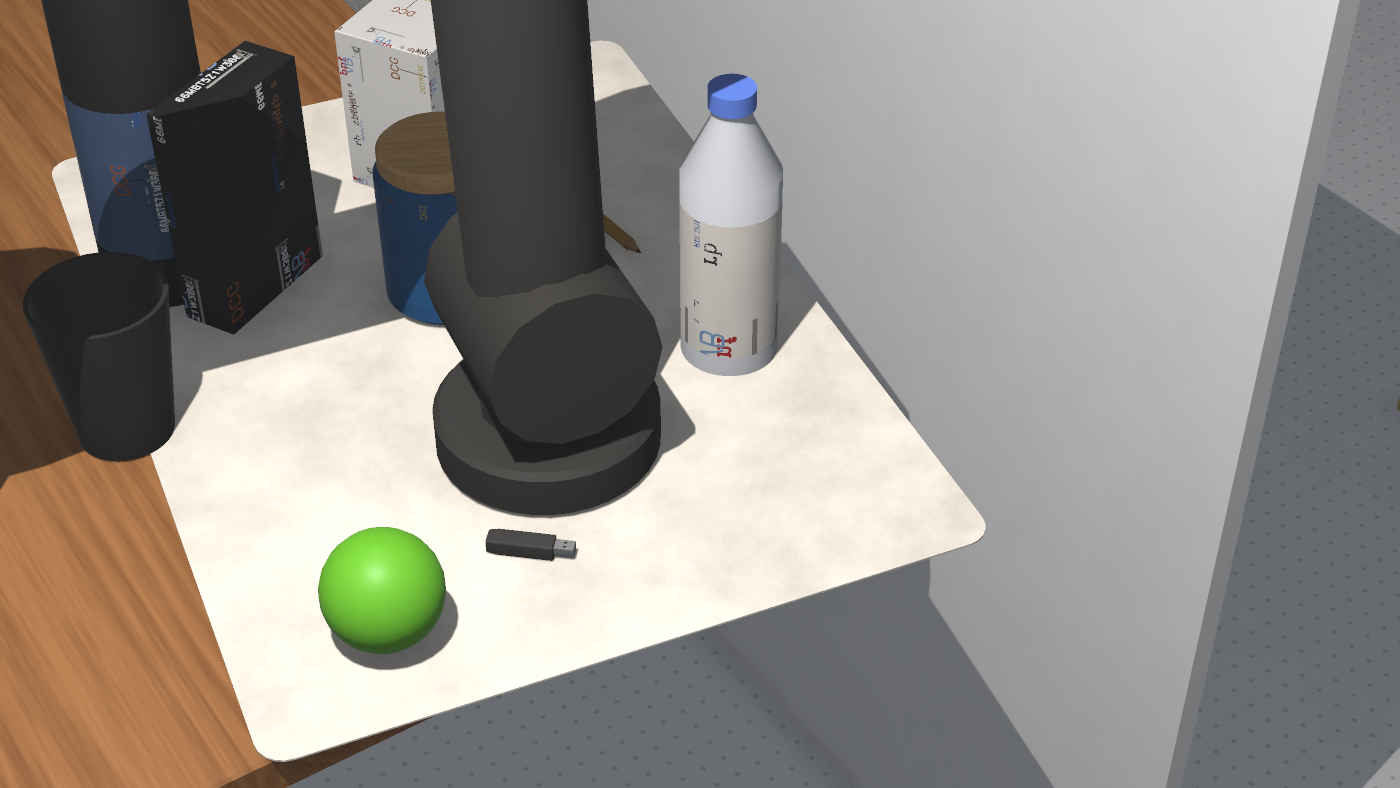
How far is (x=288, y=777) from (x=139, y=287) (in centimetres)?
33.8

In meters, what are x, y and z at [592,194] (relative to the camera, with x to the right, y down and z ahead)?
(-0.060, -0.112, 1.203)

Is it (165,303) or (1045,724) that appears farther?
(1045,724)

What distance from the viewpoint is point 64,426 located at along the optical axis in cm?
136.0

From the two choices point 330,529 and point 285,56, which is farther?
point 285,56

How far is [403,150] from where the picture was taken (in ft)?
4.519

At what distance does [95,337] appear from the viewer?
125.5 centimetres

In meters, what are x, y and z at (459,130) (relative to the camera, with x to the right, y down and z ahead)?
(-0.130, -0.143, 1.161)

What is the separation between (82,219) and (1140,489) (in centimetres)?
82.1

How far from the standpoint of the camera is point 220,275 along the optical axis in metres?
1.396

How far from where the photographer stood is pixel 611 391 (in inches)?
49.66

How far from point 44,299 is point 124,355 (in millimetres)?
74

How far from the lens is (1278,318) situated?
1.482 metres

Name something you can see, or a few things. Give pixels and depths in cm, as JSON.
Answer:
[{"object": "plug", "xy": [528, 544], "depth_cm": 126.2}, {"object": "ball", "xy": [382, 590], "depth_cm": 116.4}]

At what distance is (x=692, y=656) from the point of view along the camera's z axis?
2474 mm

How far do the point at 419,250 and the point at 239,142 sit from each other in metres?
0.132

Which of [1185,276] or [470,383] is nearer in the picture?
[470,383]

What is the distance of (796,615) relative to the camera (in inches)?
90.01
